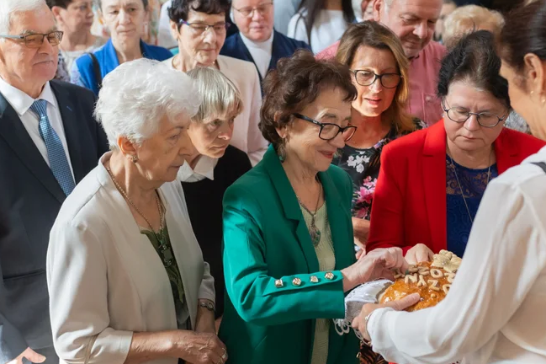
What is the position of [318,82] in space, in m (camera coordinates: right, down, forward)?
(0.13, -0.29, 2.31)

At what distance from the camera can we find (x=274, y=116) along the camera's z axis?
2.33 metres

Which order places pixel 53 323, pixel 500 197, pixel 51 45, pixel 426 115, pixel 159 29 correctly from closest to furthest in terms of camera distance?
pixel 500 197 < pixel 53 323 < pixel 51 45 < pixel 426 115 < pixel 159 29

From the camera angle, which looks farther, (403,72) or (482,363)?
(403,72)

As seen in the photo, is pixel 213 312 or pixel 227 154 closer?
pixel 213 312

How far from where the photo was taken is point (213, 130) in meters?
2.96

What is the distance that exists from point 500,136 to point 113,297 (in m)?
1.36

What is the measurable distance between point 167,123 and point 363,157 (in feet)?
3.61

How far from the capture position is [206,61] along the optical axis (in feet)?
12.2

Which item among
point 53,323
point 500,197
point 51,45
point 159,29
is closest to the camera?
point 500,197

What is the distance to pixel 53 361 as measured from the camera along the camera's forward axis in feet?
9.56

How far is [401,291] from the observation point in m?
2.09

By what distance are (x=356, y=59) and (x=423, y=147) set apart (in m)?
0.60

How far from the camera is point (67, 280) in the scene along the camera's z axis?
211 centimetres

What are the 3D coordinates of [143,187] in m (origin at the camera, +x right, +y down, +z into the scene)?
(-0.37, 0.02, 2.27)

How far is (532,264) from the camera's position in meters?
1.68

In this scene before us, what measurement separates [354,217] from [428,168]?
560 mm

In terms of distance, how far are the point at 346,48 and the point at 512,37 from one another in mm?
1408

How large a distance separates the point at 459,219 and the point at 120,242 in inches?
43.9

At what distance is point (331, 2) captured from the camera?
5489 millimetres

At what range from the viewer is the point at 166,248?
2.34m

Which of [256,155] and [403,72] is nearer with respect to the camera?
[403,72]

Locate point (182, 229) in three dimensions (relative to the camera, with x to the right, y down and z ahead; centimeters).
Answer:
(-27, 14, 240)
